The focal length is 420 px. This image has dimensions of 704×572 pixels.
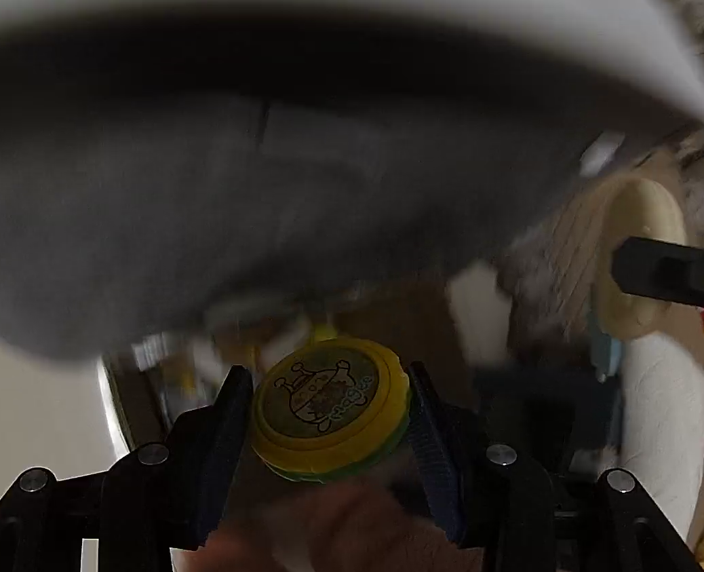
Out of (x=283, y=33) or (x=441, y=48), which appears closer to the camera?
(x=283, y=33)

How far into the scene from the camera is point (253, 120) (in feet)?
0.50

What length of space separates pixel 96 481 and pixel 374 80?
5.96 inches

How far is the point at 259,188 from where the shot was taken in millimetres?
216

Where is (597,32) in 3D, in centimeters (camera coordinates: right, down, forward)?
(14.1, -14.0, 17.3)

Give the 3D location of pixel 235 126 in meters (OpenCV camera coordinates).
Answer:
(-0.046, -0.063, 0.152)

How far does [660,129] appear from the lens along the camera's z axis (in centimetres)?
25.7

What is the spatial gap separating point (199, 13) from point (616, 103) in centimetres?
23.3

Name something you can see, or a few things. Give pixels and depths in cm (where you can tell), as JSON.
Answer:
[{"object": "yellow disc", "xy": [330, 412]}, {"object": "blurred box", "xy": [395, 311], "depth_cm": 58.4}]

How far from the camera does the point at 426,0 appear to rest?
112mm

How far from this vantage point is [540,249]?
2.855 ft

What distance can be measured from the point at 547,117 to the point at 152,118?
0.20 m

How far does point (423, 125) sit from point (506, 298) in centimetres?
91.6

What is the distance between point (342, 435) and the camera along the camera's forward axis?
10.3 centimetres

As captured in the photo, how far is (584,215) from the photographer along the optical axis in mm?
758

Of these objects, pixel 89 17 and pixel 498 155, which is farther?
pixel 498 155

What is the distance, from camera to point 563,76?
0.16 m
